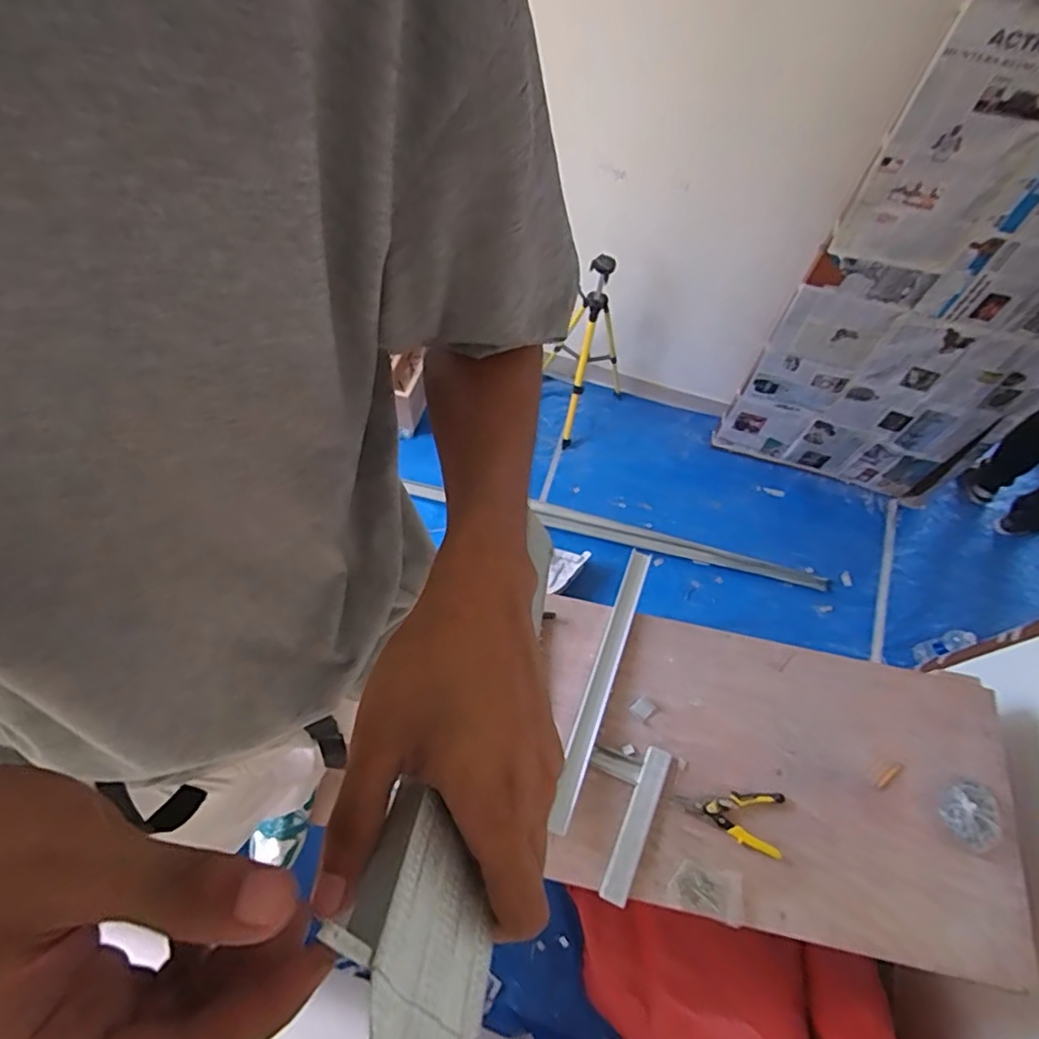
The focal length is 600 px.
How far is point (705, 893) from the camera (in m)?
1.211
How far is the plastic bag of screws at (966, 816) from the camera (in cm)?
131.0
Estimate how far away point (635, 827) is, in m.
1.278
